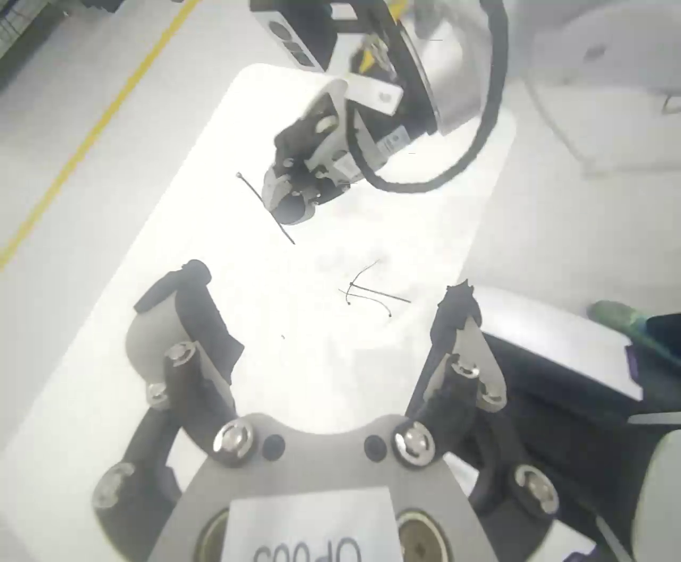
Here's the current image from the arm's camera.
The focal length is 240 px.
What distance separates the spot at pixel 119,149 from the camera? 59.4 inches
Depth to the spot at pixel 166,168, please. 55.6 inches
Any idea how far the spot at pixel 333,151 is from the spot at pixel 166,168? 65.9 inches
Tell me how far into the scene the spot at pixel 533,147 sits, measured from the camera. 41.3 inches
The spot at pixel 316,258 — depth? 16.1 inches
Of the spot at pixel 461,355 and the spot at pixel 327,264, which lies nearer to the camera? the spot at pixel 461,355
